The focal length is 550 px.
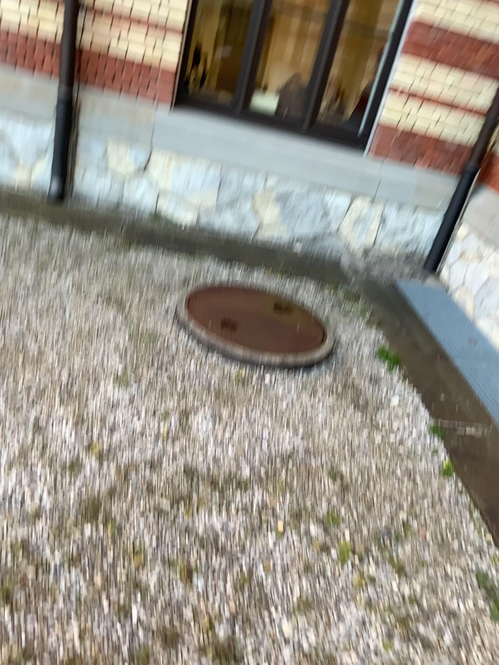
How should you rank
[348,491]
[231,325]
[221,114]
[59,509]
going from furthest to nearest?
[221,114], [231,325], [348,491], [59,509]

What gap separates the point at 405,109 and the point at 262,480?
3521 mm

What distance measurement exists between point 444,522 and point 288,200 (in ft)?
10.1

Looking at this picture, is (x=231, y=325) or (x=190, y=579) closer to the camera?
(x=190, y=579)

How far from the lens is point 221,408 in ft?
8.44

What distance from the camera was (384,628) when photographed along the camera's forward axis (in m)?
1.74

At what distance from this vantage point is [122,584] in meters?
1.68

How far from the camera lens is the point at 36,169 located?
173 inches

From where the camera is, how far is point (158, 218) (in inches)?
181

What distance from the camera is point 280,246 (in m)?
4.80

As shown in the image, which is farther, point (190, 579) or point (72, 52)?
point (72, 52)

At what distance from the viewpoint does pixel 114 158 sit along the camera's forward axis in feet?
14.4

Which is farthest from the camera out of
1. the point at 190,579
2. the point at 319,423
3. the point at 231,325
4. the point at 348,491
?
the point at 231,325

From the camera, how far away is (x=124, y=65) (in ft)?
13.7

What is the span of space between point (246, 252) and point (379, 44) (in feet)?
6.65

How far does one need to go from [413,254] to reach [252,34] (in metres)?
2.28

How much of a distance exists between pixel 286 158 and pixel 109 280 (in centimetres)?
191

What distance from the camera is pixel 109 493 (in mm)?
1975

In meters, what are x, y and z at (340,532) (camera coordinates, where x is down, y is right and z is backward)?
(0.78, 0.34, -2.06)

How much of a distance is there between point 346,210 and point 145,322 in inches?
93.4

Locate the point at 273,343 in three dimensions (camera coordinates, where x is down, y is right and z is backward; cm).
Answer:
(10, 14, -312)

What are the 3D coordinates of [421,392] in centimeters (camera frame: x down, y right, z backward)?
(38, 99, -314)

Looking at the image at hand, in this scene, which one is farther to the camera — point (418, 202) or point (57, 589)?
point (418, 202)
